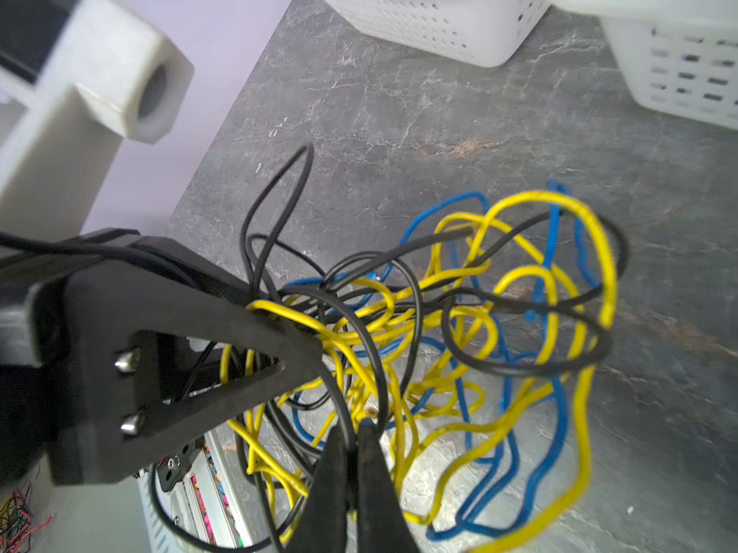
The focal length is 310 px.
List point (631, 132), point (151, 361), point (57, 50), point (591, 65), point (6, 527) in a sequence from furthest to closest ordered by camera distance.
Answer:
point (6, 527) > point (591, 65) > point (631, 132) > point (151, 361) > point (57, 50)

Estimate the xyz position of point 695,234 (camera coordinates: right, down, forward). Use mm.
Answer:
(163, -20, 166)

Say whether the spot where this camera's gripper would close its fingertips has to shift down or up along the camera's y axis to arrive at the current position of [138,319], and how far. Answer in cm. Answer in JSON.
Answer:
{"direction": "up", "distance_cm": 3.5}

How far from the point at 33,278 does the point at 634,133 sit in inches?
11.00

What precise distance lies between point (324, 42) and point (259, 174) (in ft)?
0.592

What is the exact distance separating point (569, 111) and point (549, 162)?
0.036 metres

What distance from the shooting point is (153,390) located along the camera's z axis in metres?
0.105

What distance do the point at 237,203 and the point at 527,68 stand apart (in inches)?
13.46

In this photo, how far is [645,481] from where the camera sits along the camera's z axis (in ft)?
0.510

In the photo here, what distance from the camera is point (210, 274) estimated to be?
0.403ft

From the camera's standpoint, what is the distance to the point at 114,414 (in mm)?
92

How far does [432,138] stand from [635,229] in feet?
0.493

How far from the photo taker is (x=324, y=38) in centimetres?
39.0

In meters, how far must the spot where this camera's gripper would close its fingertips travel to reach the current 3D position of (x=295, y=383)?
0.033

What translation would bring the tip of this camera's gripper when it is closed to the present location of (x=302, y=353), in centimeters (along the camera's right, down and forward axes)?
(-1.8, -2.0, 2.2)

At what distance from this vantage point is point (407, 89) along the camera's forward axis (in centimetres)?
29.2

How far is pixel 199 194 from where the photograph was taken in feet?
1.539

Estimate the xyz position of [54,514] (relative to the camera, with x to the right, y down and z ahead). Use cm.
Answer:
(-47.2, 33.2, 44.5)

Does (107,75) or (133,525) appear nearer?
(107,75)

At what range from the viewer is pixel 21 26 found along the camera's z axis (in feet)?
0.233

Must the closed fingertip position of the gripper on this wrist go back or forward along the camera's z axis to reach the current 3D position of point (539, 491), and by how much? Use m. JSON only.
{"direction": "forward", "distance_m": 0.078}

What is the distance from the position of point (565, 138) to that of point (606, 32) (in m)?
0.070

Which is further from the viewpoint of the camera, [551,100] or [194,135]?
[194,135]

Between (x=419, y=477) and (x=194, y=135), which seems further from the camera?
(x=194, y=135)

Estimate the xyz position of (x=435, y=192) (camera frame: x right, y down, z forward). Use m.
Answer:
(0.052, -0.063, 0.250)

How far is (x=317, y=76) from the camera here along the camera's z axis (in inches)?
14.83

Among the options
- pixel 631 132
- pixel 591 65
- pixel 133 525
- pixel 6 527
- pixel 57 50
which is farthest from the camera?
pixel 6 527
